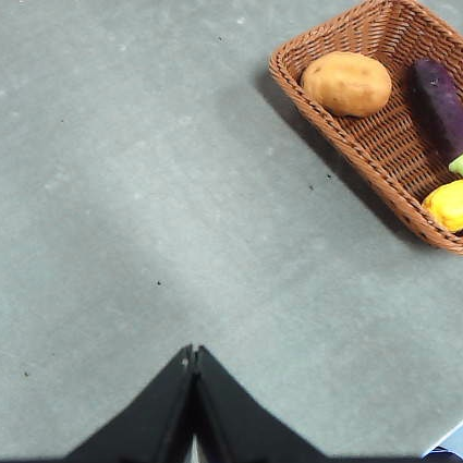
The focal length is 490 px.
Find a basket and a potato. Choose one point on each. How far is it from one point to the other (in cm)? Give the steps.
Basket: pixel (360, 150), depth ≈ 47.1 cm
Potato: pixel (346, 82), depth ≈ 50.9 cm
Difference in the image plane ≈ 7.9 cm
Depth difference = 50.9 − 47.1 = 3.8 cm
Total distance = √(difference in the image plane² + depth difference²) = √(7.9² + 3.8²) = 8.8 cm
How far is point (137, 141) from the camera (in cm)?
56.5
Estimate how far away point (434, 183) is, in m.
0.51
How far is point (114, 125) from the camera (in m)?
0.58
